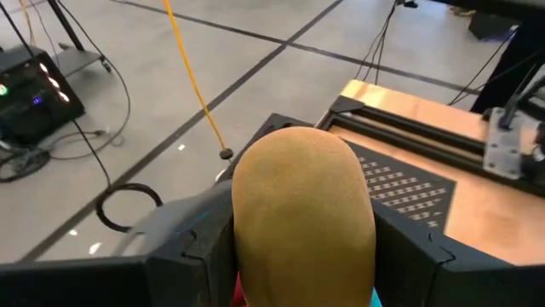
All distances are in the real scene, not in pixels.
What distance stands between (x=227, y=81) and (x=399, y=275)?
229.0 centimetres

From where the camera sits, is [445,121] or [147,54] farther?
[147,54]

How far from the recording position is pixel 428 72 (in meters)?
2.16

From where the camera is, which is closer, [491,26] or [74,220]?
[74,220]

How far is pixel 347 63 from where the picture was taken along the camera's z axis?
230.8cm

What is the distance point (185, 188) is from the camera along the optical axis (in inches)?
61.12

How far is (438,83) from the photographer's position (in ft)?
6.82

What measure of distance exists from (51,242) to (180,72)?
1.58 m

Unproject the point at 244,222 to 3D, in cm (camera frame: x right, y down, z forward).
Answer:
(-0.9, 1.9, 8.1)

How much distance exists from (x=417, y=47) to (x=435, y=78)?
0.50 metres

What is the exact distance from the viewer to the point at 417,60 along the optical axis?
7.537ft

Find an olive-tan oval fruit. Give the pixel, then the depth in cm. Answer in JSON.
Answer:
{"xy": [303, 212], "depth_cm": 7.7}

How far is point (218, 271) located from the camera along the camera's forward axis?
2.70 inches

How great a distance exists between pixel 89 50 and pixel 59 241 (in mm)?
1973

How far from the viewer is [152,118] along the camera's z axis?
1.98 meters

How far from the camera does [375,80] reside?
6.995ft

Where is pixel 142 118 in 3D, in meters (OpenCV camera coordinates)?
(-0.954, -0.270, 1.986)

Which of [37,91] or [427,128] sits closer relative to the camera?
[427,128]
